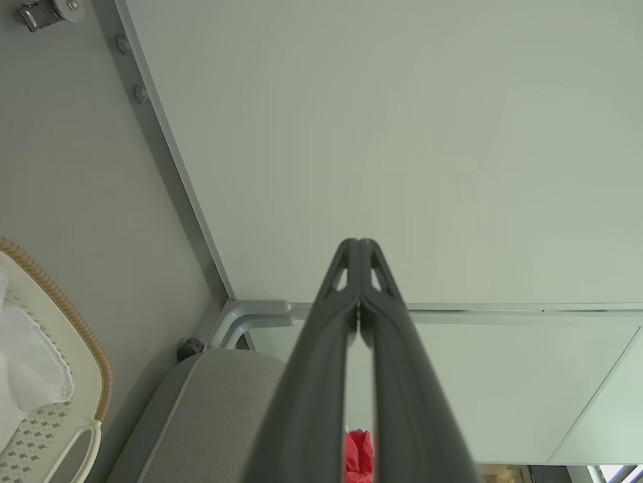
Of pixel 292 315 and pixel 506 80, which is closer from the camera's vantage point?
pixel 506 80

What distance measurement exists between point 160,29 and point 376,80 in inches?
15.58

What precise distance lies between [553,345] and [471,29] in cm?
78.3

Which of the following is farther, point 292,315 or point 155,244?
point 292,315

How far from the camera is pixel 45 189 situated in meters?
0.538

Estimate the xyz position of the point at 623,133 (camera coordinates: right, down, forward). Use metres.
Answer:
(0.560, -0.203, 0.536)

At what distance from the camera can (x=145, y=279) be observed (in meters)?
0.749

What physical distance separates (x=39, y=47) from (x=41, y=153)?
17.0 cm

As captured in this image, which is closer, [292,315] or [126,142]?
[126,142]

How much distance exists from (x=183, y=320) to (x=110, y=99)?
0.531 m

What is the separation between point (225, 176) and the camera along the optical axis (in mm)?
732

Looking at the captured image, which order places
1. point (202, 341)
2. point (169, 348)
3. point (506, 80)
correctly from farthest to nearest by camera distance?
point (202, 341) → point (169, 348) → point (506, 80)

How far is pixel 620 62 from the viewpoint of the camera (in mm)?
484

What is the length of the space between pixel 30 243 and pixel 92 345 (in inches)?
8.74

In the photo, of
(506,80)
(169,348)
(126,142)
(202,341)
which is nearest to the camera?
(506,80)

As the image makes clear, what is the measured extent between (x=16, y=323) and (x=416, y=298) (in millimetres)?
747

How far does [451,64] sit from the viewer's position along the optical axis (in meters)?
0.551

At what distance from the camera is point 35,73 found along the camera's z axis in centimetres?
52.7

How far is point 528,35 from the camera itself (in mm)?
498

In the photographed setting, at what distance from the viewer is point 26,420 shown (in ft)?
1.359

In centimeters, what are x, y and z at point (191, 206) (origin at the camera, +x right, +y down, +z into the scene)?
(-31.0, -8.4, 80.5)

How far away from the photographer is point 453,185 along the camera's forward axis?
663mm

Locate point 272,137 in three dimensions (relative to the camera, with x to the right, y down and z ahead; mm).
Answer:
(-96, -213, 673)
